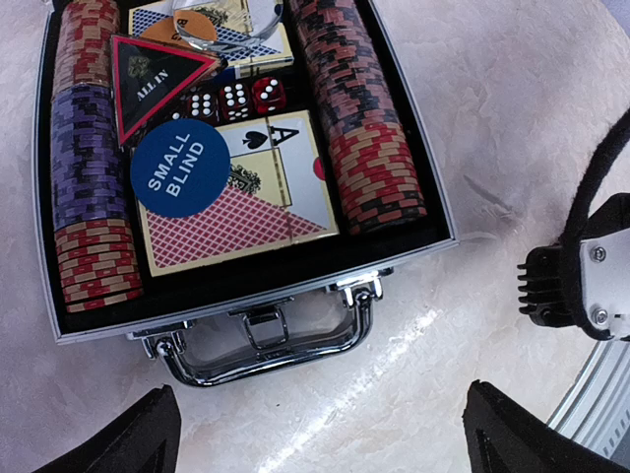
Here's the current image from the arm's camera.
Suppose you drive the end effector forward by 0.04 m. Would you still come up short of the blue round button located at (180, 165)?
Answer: yes
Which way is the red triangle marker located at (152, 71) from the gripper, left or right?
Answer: left
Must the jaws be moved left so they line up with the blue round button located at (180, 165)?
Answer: yes
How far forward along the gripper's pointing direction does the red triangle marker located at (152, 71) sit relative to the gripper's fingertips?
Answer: 101 mm
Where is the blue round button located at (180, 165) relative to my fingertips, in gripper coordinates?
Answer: 63 mm left, 51 mm up, 87 mm forward
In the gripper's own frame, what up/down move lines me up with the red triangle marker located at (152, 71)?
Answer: 96 mm up
